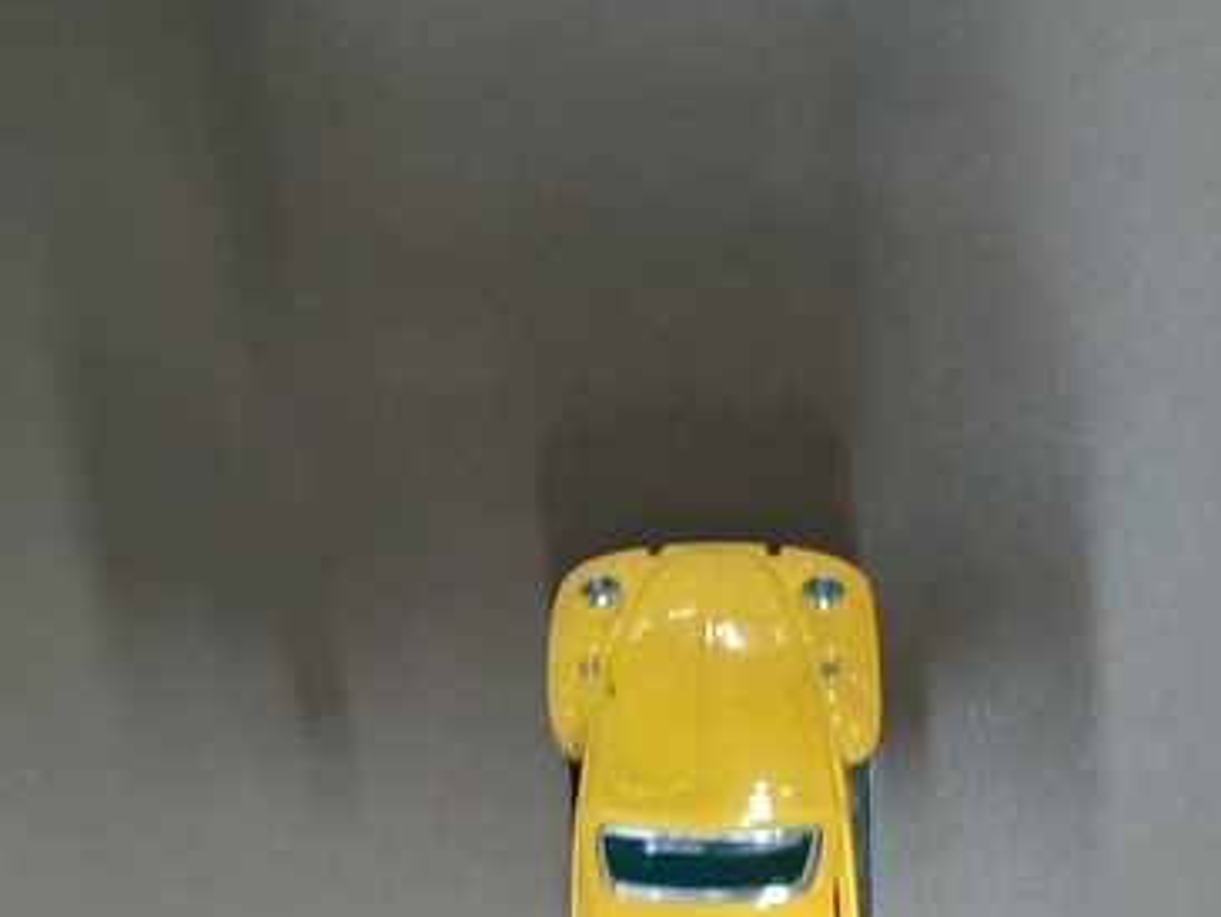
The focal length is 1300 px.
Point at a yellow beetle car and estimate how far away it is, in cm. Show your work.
Location: (714, 667)
Edge pixels: (573, 885), (868, 885)
Size in the image = 868 - 573 = 295 px
True size ~ 3.5 cm
Distance from the camera = focal length * true size / size in the image = 1300 * 3.5 / 295 = 15.4 cm
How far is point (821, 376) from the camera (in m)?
0.187
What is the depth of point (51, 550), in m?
0.201
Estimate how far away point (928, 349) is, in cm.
18.5
